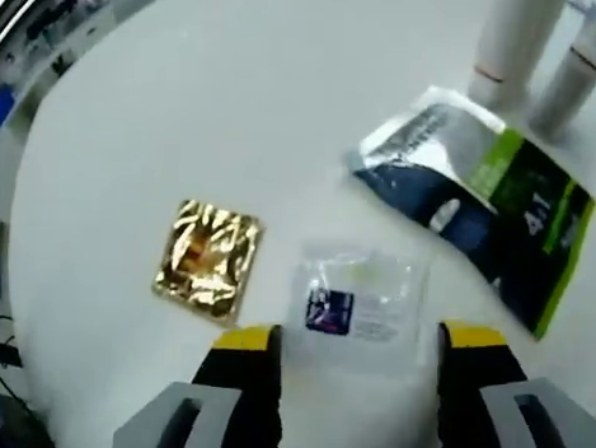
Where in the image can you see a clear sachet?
[356, 302]

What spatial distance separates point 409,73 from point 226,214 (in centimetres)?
17.7

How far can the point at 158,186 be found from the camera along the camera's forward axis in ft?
0.598

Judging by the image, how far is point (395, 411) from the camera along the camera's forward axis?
101 mm

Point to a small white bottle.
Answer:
(581,60)

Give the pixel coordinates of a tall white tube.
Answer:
(521, 5)

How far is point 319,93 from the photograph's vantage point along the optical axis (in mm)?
186

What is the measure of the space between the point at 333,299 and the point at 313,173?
0.242 feet

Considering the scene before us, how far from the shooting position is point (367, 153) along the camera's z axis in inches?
6.12

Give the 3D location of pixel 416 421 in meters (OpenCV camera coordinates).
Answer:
(0.051, 0.099, 0.097)

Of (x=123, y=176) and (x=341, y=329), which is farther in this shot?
(x=123, y=176)

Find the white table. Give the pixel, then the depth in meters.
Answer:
[235, 88], 0.209 meters

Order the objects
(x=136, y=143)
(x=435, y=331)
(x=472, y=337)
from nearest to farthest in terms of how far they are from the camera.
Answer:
(x=472, y=337) < (x=435, y=331) < (x=136, y=143)

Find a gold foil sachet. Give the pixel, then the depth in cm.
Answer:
(210, 259), 15.1 cm

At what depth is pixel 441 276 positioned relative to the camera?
0.396ft

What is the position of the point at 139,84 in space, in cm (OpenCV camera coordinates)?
(-20.9, -16.4, 26.1)

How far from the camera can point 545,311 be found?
0.097 meters

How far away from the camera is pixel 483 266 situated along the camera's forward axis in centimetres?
11.5

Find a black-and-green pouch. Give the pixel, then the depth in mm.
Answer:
(489,200), 125 mm

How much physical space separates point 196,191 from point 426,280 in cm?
15.0

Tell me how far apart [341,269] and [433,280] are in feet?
0.157

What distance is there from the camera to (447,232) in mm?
125

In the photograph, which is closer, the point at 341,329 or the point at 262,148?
the point at 341,329
